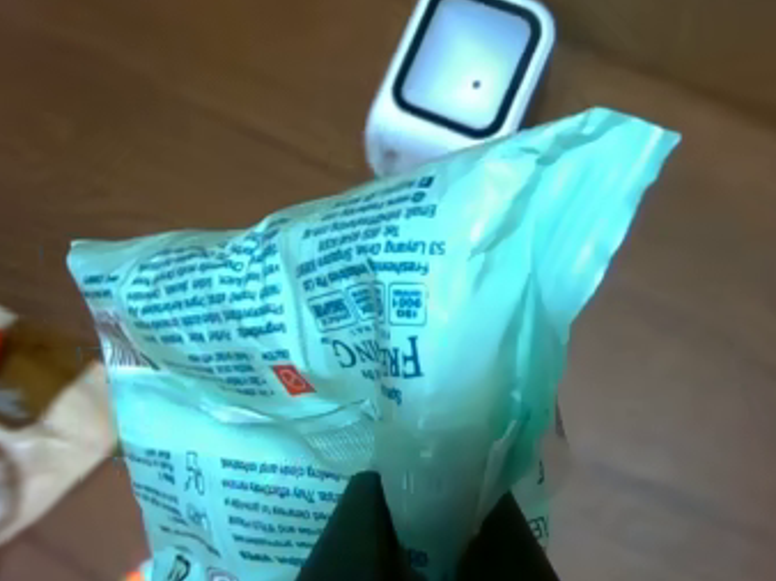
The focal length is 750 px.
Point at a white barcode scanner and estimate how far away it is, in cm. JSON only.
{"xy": [471, 58], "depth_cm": 44.8}
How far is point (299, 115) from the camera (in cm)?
53.0
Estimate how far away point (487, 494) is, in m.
0.08
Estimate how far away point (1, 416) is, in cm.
42.1
